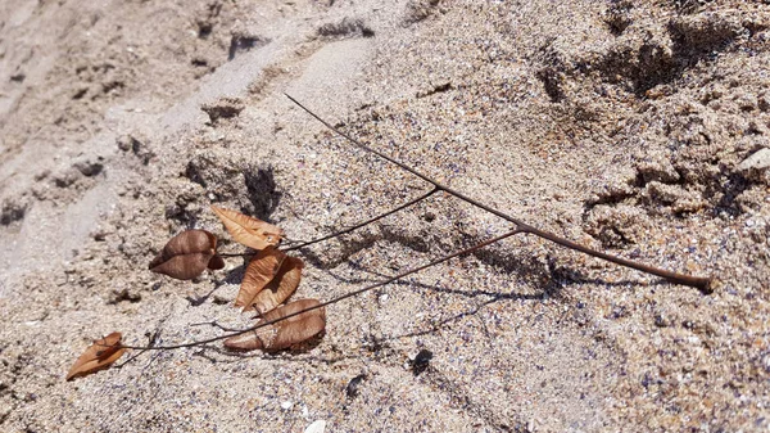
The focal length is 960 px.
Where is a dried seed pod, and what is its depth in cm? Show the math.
Location: (282, 328)
Edges: (225, 346), (325, 311)
Apparent span = √((325 - 225)² + (346 - 311)²) = 106 px
True span ≈ 4.8 cm
Depth = focal length × true span / apparent span = 960 × 4.8 / 106 = 43.5 cm
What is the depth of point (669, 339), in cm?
37.1
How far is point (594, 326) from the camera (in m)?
0.387
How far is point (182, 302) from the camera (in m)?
0.477
